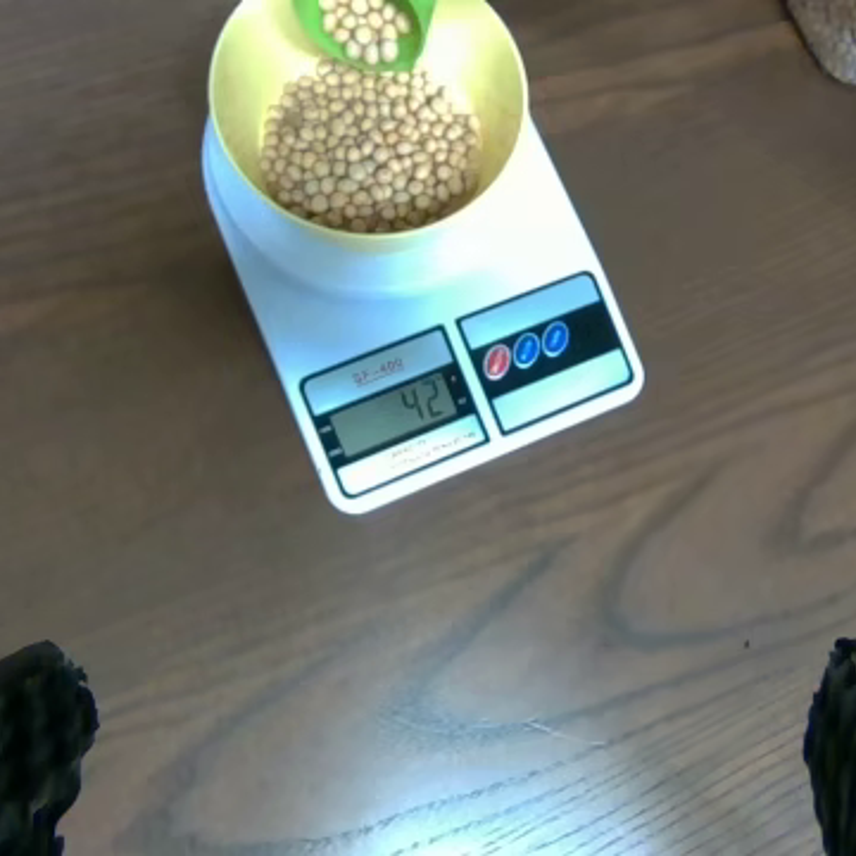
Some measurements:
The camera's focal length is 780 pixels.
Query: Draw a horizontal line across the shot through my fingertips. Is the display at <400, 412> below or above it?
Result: above
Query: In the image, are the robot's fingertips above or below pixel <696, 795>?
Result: above
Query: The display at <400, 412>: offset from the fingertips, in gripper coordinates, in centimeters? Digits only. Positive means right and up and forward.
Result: (-2, -7, 23)
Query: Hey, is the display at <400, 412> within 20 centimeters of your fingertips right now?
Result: no
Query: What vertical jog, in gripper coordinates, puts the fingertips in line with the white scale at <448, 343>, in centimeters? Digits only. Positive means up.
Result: -4
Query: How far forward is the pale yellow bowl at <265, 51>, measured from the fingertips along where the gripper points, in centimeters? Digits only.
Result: 27
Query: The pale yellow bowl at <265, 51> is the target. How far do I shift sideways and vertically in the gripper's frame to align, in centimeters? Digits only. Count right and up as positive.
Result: (-8, 7)
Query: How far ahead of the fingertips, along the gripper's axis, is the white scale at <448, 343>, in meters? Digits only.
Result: 0.25
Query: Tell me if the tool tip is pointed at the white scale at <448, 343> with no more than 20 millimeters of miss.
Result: no
